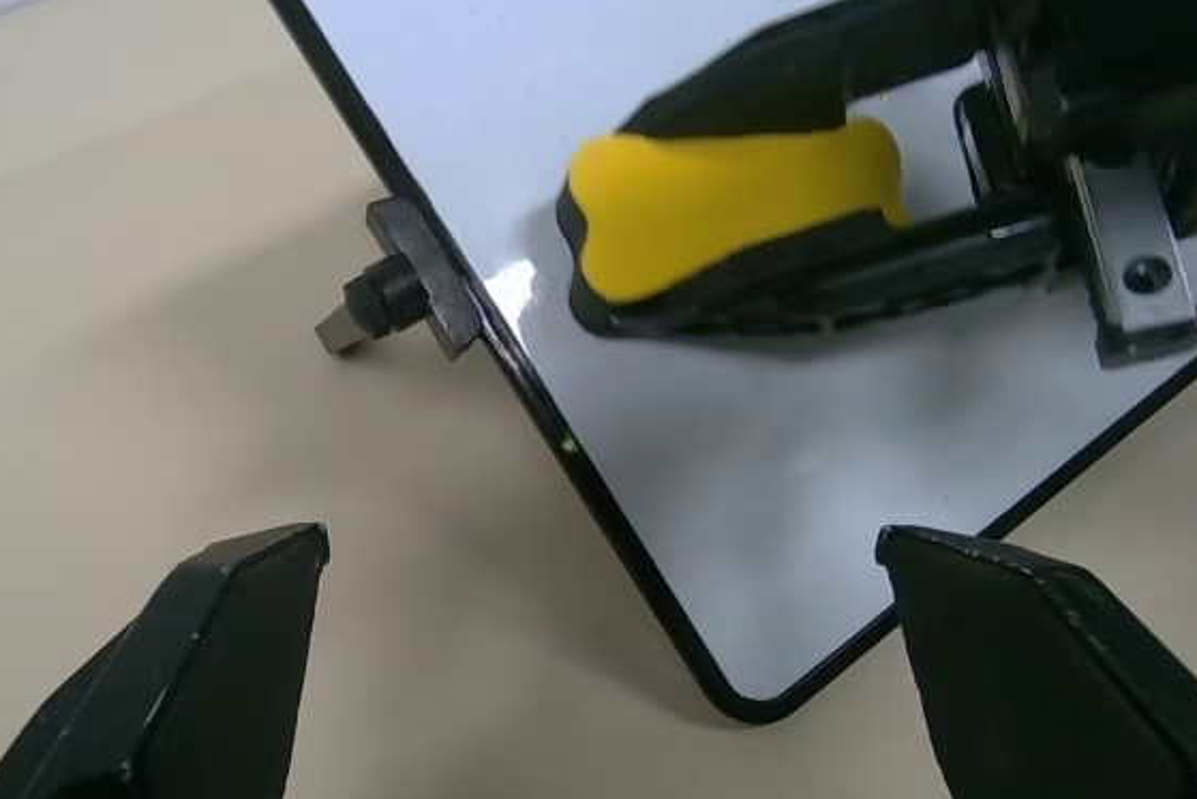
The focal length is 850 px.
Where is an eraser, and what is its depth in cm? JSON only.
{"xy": [733, 187], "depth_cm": 15.2}
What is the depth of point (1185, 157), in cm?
13.0
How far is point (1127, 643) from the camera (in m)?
0.068
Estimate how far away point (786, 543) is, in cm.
15.9
